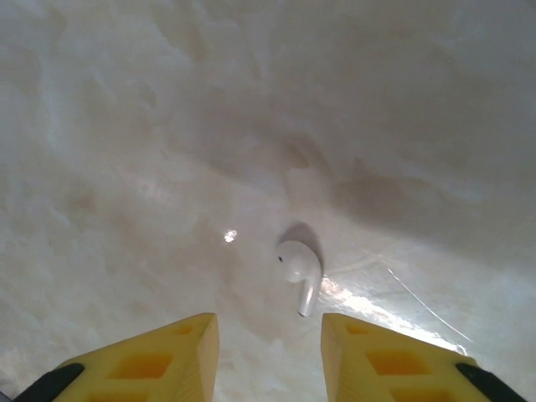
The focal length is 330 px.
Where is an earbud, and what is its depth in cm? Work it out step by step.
Pixel: (300, 263)
Opposite edges: (290, 241), (315, 302)
Span in the image = sqrt((315 - 290)^2 + (302 - 241)^2) = 66 px
Real span ≈ 2.8 cm
Depth = focal length * real span / span in the image = 330 * 2.8 / 66 = 14.0 cm
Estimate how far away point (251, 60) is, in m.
0.12
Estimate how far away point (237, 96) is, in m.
0.12
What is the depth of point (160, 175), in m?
0.15
